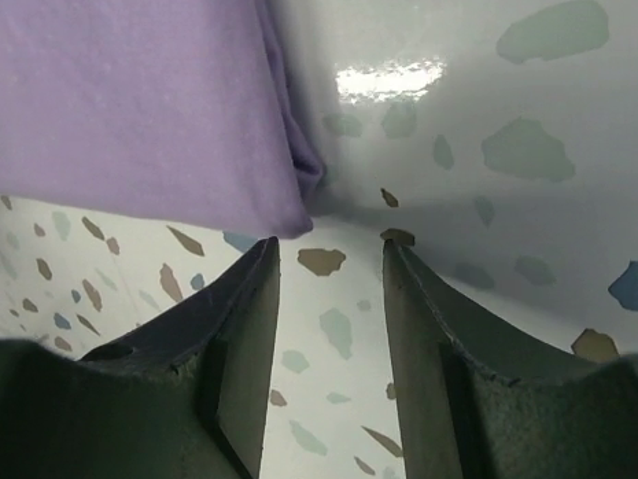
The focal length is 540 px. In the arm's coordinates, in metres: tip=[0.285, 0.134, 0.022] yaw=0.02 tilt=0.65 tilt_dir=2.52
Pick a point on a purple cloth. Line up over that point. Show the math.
Purple cloth: at (84, 55)
Going straight down, the gripper lands at: (350, 231)
Offset right in the image ≈ -0.090 m
Offset up in the image ≈ 0.042 m
Image right, in the arm's axes = (cos(yaw), sin(yaw)) = (cos(0.02), sin(0.02)) = (1.000, 0.020)
Image up, in the arm's axes = (-sin(yaw), cos(yaw)) = (-0.020, 1.000)
Move = offset right × image right + offset up × image up = -0.090 × (1.000, 0.020) + 0.042 × (-0.020, 1.000) = (-0.091, 0.040) m
Goal = tip + move = (0.285, 0.134) + (-0.091, 0.040) = (0.194, 0.174) m
Length of the move = √((-0.091)² + 0.040²) = 0.099 m
Lined up before the move (within 0.02 m)? 0.099 ≥ 0.02, so no
